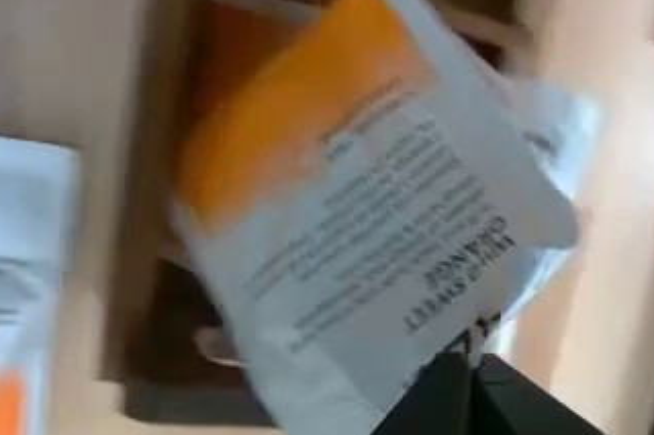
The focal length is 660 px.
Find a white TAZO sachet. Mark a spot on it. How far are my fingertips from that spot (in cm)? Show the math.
Where the fingertips would meet: at (479, 391), depth: about 10.9 cm
White TAZO sachet: at (370, 207), depth: about 10.9 cm
Ahead = object depth - fingertip depth = 10.9 - 10.9 = 0.0 cm
Right of the fingertips: about -1.8 cm
Down from the fingertips: about -3.0 cm
Distance = sqrt(ahead^2 + right^2 + down^2) = sqrt(0.0^2 + (-1.8)^2 + (-3.0)^2) = 3.5 cm
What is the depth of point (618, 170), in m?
0.220
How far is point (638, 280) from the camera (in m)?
0.240
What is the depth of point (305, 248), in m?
0.113
